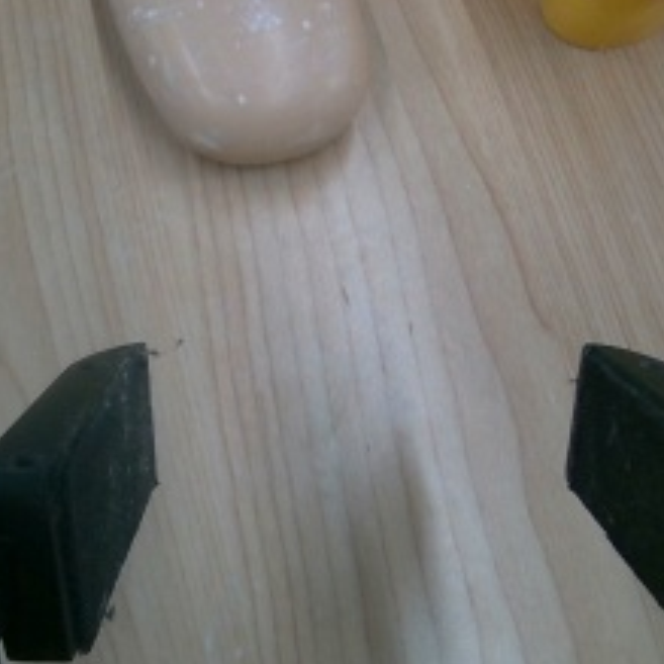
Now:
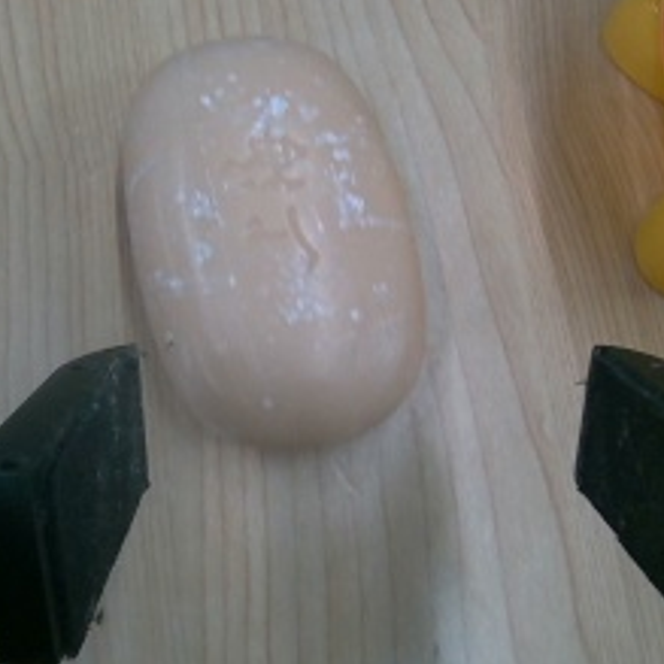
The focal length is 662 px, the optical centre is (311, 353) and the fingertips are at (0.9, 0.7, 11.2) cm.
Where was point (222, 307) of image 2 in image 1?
[195, 25]
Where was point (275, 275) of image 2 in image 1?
out of view
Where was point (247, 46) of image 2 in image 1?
out of view
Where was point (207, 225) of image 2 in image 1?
out of view
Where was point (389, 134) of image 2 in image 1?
out of view
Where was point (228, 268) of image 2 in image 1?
out of view
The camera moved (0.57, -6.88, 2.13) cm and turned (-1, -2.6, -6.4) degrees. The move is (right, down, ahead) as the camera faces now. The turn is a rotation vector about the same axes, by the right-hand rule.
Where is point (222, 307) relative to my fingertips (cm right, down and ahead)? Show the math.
Same point in image 1: (195, 25)
Lens distortion: small
Corrected for the turn = (195, 25) rotated by (1, 2.6, 6.4) degrees = (263, 3)
Disparity in y = 3 - 307 = -304 px
Pixels from centre = 3 - 353 = -350 px
Depth = (focal length · move down - pixels from centre · move ahead) / disparity = (662 · (-6.88) - (-350) · 2.13) / (-304) = (-4554.56 - (-745.5)) / (-304) = -3809.06 / (-304) = 12.5 cm
Right of the camera = (x - centre x) · depth / focal length = (222 - 311) · 12.5 / 662 = -1.7 cm
Down from the camera = (y - centre y) · depth / focal length = (307 - 353) · 12.5 / 662 = -0.9 cm
From the fingertips = (right, down, depth) - fingertips = (-1.7, -0.9, 12.5) - (0.9, 0.7, 11.2) = (-2.6, -1.6, 1.3) cm
If I closed now, would that point be between the fingertips? no
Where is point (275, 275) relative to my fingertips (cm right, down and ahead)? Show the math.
Same point in image 1: out of view, so can't triangulate
Depth ≈ 12.4 cm
Right of the camera = (x - centre x) · depth / focal length = (275 - 311) · 12.4 / 662 = -0.7 cm
Down from the camera = (y - centre y) · depth / focal length = (275 - 353) · 12.4 / 662 = -1.5 cm
From the fingertips = (right, down, depth) - fingertips = (-0.7, -1.5, 12.4) - (0.9, 0.7, 11.2) = (-1.6, -2.2, 1.2) cm
If I closed now, would that point be between the fingertips? no
